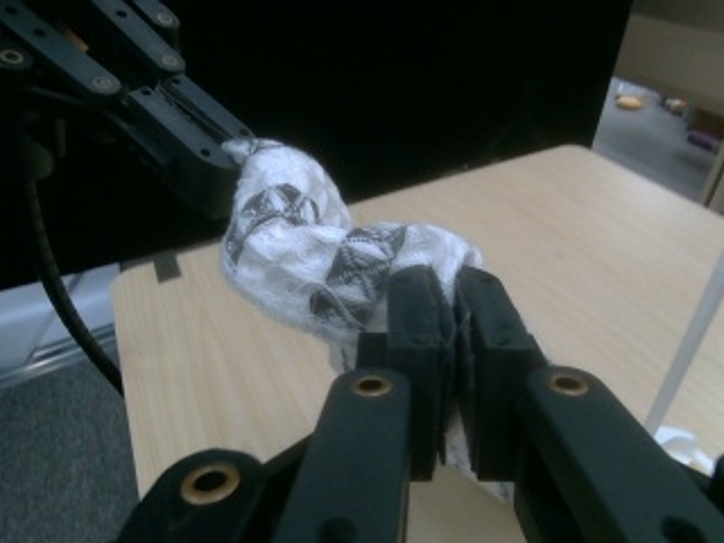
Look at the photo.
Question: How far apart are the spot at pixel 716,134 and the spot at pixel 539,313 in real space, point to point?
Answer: about 2.10 meters

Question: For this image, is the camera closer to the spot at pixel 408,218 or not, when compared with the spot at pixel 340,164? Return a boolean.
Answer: true

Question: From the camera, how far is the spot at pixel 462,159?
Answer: about 1.48 meters

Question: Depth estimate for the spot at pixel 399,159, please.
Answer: about 1.37 meters

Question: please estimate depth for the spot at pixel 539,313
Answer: about 0.40 meters

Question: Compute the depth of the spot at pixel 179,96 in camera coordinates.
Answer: about 0.15 meters

